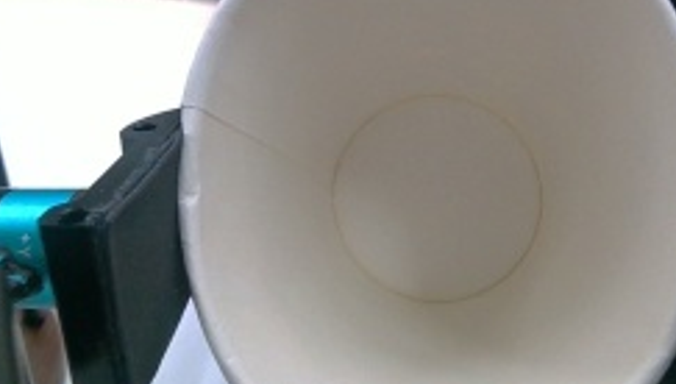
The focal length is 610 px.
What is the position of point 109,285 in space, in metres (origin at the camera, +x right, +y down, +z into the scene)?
(-0.026, 0.011, 0.073)

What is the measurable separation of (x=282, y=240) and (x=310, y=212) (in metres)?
0.01

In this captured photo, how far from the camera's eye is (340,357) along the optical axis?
0.338 feet

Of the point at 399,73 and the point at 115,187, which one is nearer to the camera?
the point at 115,187

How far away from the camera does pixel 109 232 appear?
0.232 ft

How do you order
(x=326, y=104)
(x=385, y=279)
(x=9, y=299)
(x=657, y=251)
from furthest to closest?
(x=385, y=279) → (x=326, y=104) → (x=657, y=251) → (x=9, y=299)

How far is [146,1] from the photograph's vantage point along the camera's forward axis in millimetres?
517

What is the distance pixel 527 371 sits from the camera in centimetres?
9.8

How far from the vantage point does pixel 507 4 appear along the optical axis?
96mm

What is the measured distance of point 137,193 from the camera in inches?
3.05

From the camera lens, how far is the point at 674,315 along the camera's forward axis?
83 mm

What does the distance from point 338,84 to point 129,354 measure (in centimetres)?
5.9

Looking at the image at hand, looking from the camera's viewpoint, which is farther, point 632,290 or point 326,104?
point 326,104

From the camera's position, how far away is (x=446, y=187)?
12.9cm

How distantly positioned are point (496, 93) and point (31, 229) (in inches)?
3.19

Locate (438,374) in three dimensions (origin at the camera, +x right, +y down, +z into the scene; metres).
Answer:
(0.017, 0.031, 0.105)

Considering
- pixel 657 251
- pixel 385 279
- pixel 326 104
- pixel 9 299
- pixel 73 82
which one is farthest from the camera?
pixel 73 82

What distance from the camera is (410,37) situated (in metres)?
0.11

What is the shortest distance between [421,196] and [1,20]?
1.459 feet

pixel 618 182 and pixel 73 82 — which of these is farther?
pixel 73 82

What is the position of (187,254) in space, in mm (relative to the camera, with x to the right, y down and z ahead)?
(-22, 9, 90)

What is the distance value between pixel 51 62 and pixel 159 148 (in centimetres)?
38.2
